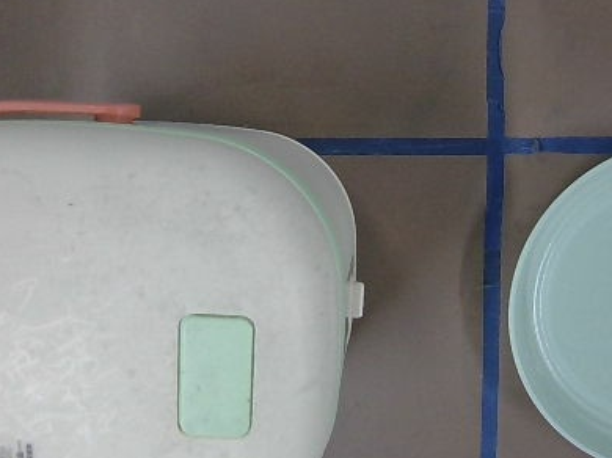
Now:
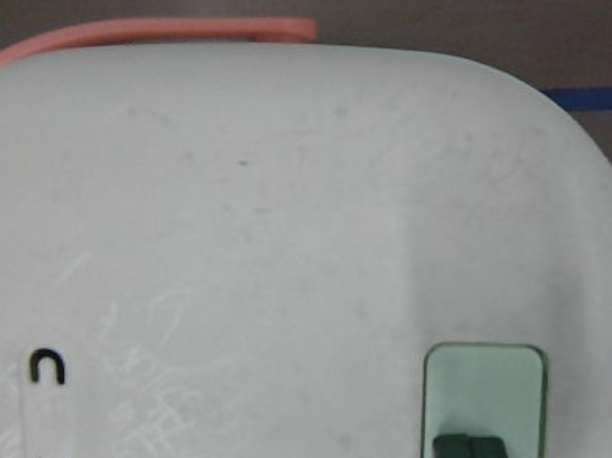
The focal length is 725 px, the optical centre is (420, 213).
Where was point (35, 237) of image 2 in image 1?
out of view
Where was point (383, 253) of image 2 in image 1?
[154, 260]
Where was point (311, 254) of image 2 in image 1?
[111, 259]
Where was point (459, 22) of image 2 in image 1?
[286, 85]
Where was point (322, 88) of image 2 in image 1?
[121, 161]
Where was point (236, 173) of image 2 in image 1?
[66, 210]
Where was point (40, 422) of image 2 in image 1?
out of view
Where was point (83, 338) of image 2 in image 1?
out of view
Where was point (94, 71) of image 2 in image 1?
out of view
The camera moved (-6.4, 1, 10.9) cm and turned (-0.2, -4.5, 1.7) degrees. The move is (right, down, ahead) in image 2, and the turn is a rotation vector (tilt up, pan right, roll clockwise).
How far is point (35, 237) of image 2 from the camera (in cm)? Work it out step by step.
In image 1: out of view, so can't triangulate
Depth: about 15.1 cm
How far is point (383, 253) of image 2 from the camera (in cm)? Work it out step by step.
In image 1: (154, 260)
Lens distortion: small
With the camera's turn undone = (154, 260) rotated by (0.2, 4.5, -1.7) degrees = (218, 263)
Disparity in x = 218 - 383 = -165 px
Pixels from centre = 218 - 420 = -202 px
Depth = (focal length * move right - pixels from centre * move ahead) / disparity = (725 * (-6.4) - (-202) * 10.9) / (-165) = (-4640 - (-2201.8)) / (-165) = -2438.2 / (-165) = 14.8 cm
